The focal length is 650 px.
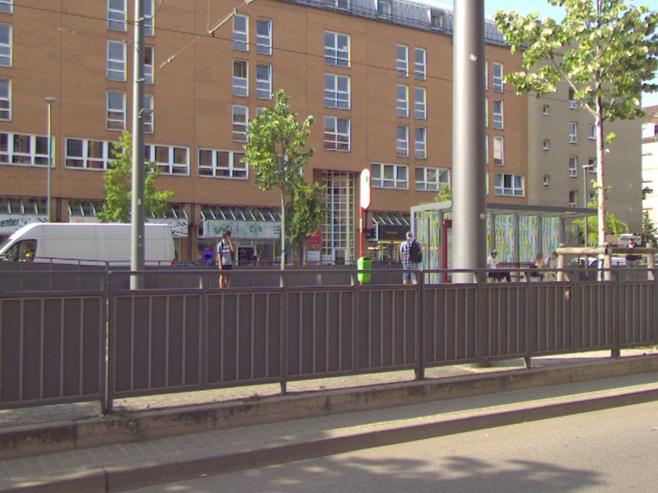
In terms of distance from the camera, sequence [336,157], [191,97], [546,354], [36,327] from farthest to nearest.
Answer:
[336,157]
[191,97]
[546,354]
[36,327]

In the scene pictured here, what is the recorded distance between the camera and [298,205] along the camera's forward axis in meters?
35.2

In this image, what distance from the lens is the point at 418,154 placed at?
47.9m

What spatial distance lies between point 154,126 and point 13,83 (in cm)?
782

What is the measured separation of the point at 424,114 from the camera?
158ft

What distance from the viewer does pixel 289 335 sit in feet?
17.2

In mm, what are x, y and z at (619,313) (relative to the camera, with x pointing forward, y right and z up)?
(7678, 3239, -713)

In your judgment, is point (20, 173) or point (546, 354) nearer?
point (546, 354)

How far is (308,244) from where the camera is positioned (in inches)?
1744

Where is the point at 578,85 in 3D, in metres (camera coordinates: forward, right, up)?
(8.77, 3.21, 2.01)

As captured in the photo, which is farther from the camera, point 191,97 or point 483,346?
point 191,97

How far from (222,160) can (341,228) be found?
9.87 m

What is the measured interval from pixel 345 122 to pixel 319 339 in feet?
132

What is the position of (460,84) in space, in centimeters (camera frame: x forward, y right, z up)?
(669, 131, 157)

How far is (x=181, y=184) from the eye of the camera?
3802 centimetres

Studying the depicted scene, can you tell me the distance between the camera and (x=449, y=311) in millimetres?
6324

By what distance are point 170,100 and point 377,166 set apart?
15.4 m

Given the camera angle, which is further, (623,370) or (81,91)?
(81,91)

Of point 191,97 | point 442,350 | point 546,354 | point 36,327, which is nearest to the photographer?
point 36,327

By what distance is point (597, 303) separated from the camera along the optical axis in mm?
7602

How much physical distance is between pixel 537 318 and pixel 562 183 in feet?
168

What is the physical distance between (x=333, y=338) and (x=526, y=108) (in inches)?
2038

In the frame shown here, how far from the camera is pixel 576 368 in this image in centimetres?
709
